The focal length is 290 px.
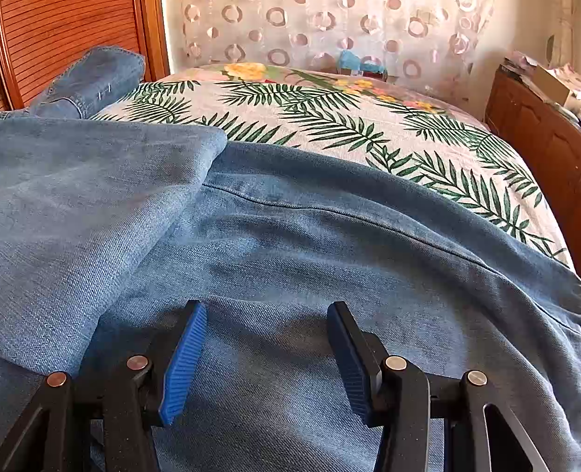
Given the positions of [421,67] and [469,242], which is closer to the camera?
[469,242]

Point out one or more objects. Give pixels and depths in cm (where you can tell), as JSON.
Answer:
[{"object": "green-palm-leaf bedspread", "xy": [361, 126], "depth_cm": 27.1}, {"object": "reddish-brown slatted headboard", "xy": [58, 1]}]

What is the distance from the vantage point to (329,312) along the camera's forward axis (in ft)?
0.379

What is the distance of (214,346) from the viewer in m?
0.113

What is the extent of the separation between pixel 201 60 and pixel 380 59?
1308mm

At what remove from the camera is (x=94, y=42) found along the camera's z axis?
2.279ft

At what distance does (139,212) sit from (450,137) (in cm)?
31.8

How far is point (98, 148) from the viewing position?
0.528 feet

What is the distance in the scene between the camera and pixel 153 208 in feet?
0.423

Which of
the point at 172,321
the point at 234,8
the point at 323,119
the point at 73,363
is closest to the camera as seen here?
the point at 73,363

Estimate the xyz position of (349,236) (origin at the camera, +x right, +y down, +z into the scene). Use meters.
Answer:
(0.033, 0.000, 0.161)

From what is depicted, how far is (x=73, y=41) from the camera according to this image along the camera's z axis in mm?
600

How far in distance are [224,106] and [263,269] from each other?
227 mm

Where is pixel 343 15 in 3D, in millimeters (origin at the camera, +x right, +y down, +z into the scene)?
(377, -1414, 1445)

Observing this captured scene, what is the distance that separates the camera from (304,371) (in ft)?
0.357

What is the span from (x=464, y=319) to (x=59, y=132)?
310 mm

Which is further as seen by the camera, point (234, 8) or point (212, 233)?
point (234, 8)

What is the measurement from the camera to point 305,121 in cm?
27.2
